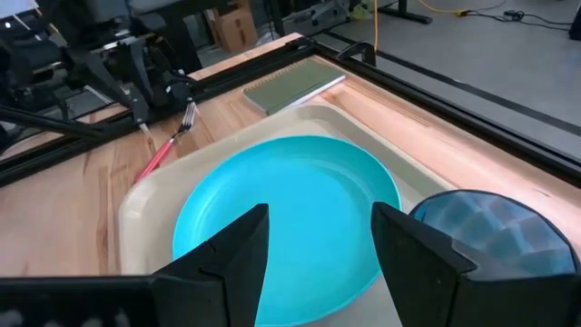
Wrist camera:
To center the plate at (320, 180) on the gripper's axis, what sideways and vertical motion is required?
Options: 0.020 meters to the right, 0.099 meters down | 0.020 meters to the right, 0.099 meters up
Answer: 0.020 meters to the right, 0.099 meters down
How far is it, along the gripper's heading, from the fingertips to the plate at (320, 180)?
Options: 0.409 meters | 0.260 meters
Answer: 0.260 meters
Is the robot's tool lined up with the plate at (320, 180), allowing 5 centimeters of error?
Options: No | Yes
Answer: No
